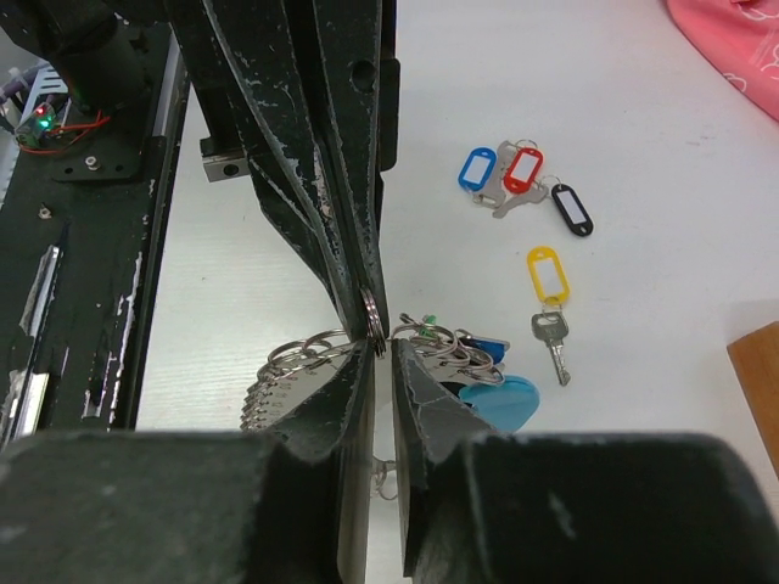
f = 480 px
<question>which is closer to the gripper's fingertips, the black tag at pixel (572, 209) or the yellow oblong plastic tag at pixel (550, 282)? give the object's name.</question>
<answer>yellow oblong plastic tag</answer>
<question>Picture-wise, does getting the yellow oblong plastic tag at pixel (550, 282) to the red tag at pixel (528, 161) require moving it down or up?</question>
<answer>up</answer>
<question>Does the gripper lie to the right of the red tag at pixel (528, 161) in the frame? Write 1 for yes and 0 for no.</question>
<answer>0</answer>
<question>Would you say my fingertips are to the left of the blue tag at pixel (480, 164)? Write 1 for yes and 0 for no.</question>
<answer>1</answer>
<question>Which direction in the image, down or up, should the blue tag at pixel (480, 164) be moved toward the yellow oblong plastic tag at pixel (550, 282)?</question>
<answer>down</answer>
